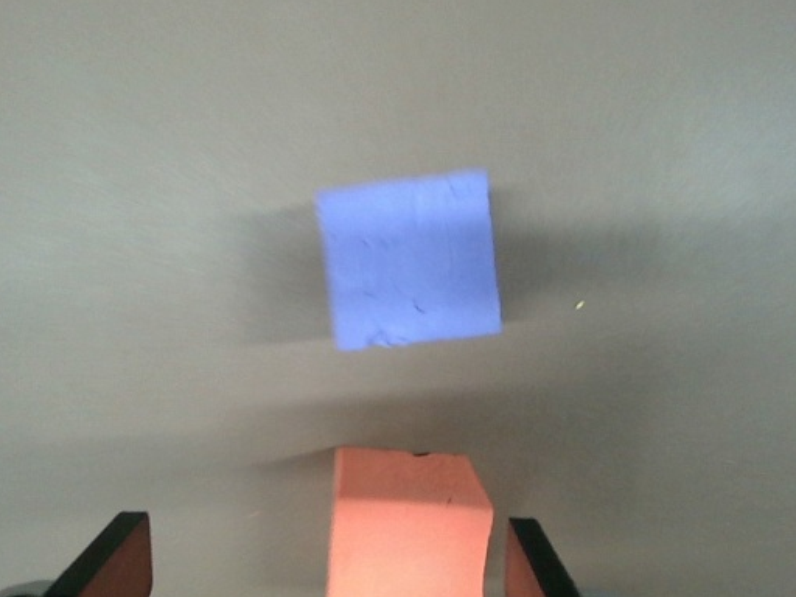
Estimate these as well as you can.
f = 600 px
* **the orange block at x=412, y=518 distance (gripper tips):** 77 mm
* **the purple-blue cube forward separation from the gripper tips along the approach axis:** 62 mm
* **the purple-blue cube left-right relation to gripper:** Right
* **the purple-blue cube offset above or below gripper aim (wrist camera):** Up: 86 mm
